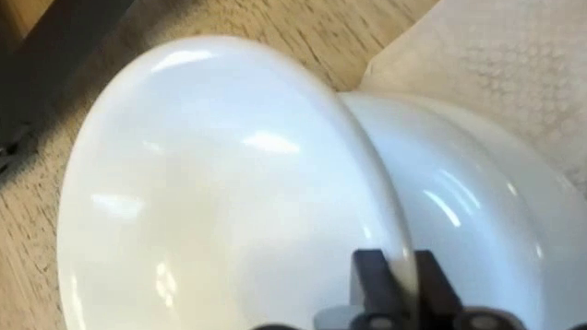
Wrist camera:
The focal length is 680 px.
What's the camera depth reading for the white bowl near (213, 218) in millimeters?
209 millimeters
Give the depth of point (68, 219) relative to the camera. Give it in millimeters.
213 millimeters
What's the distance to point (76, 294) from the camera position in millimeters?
216 millimeters
